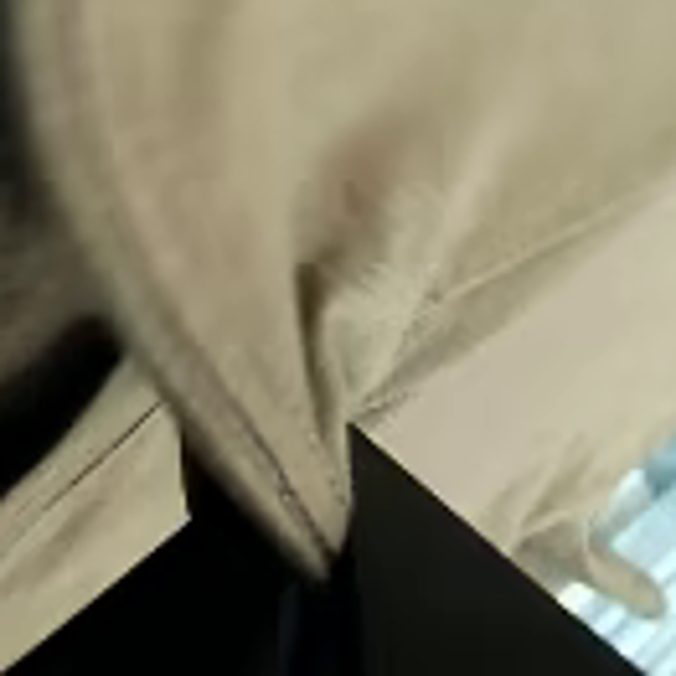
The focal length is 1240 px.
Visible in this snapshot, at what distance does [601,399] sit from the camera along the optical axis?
0.39 metres

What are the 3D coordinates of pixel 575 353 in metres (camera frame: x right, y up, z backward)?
(0.067, -0.004, -0.351)

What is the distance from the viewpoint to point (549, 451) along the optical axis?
384mm

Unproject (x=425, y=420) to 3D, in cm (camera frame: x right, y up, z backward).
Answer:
(2.2, -2.0, -30.7)

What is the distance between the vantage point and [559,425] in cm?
37.8

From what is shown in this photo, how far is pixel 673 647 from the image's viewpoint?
738 millimetres

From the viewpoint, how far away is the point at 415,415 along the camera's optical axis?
0.30 meters

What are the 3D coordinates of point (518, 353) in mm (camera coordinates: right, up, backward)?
(47, -4, -323)

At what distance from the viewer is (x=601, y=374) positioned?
0.38m

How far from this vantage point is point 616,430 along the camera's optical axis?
417 millimetres

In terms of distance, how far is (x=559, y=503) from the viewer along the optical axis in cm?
42.0

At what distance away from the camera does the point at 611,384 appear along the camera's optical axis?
38.8 centimetres
